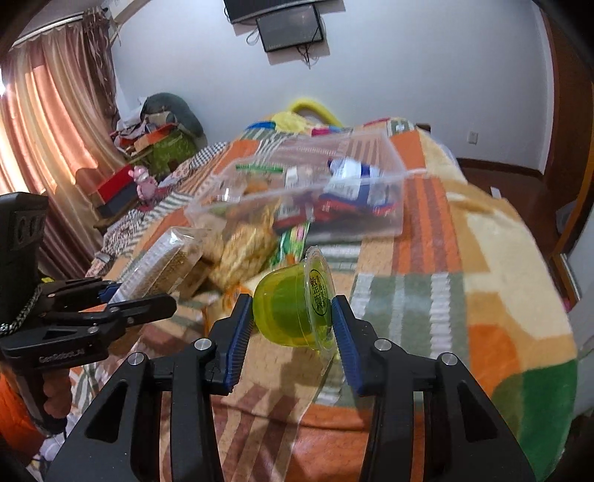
Prompt: Who's closer to the camera, the surface at (215, 192) or the surface at (305, 282)?
Response: surface at (305, 282)

Prompt: does the camera sit more than 80 cm from the surface at (221, 92)
True or false?
Response: true

Prompt: At which pixel can you see the green jelly cup, and how far away, in centimetres? (Use "skip" if it's out of view.)
Response: (293, 308), 10 cm

